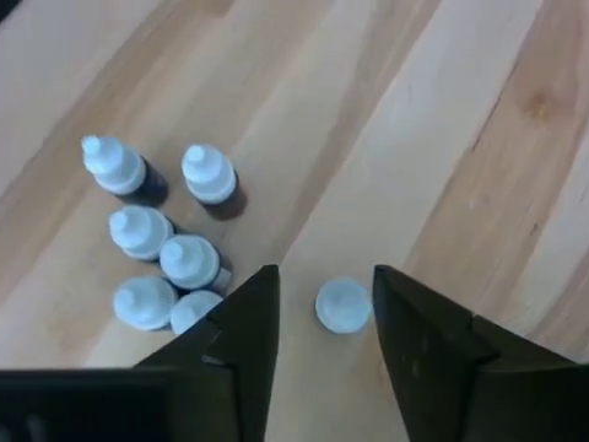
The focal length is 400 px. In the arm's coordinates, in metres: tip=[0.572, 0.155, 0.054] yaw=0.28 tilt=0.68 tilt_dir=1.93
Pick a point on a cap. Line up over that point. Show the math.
Cap: at (342, 305)
Spot straight below the gripper: (331, 306)
Gap right in the picture: about 0.004 m
Gap up in the picture: about 0.000 m
Picture right, in the arm's axes = (cos(yaw), sin(yaw)) = (cos(0.28), sin(0.28)) = (0.961, 0.276)
Picture up, in the arm's axes = (-sin(yaw), cos(yaw)) = (-0.276, 0.961)
Move = gap right * picture right + gap up * picture up = 0.004 * (0.961, 0.276) + 0.000 * (-0.276, 0.961) = (0.004, 0.001) m
Target = tip + move = (0.572, 0.155) + (0.004, 0.001) = (0.576, 0.156) m
Distance to move = sqrt(0.004^2 + 0.001^2) = 0.004 m
Lined up already (within 0.02 m)? 0.004 < 0.02, so yes
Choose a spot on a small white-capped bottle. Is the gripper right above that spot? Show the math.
Small white-capped bottle: at (128, 177)
Spot straight below the gripper: (331, 306)
Gap right in the picture: about -0.072 m
Gap up in the picture: about 0.043 m
Picture right, in the arm's axes = (cos(yaw), sin(yaw)) = (cos(0.28), sin(0.28)) = (0.961, 0.276)
Picture up, in the arm's axes = (-sin(yaw), cos(yaw)) = (-0.276, 0.961)
Move = gap right * picture right + gap up * picture up = -0.072 * (0.961, 0.276) + 0.043 * (-0.276, 0.961) = (-0.081, 0.021) m
Target = tip + move = (0.572, 0.155) + (-0.081, 0.021) = (0.491, 0.176) m
Distance to move = sqrt((-0.081)^2 + 0.021^2) = 0.084 m
Lined up (within 0.02 m)? 0.084 >= 0.02, so no
